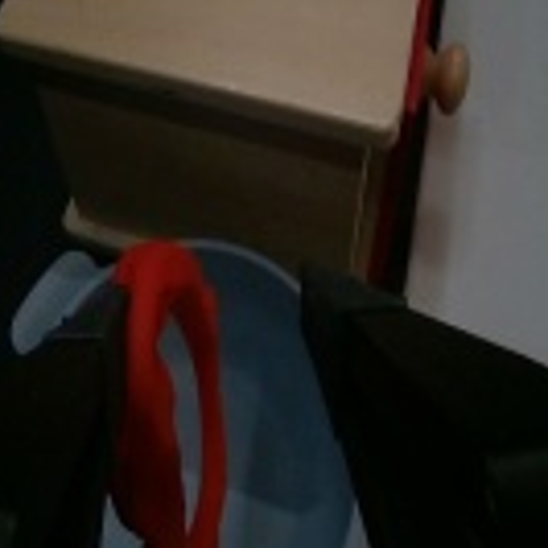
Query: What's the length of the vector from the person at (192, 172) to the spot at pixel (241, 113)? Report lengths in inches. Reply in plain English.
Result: This image doesn't seem to have a person in it.
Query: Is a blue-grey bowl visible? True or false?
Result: true
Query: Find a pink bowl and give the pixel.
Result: I'd need a view that shows the pink bowl, and this one doesn't.
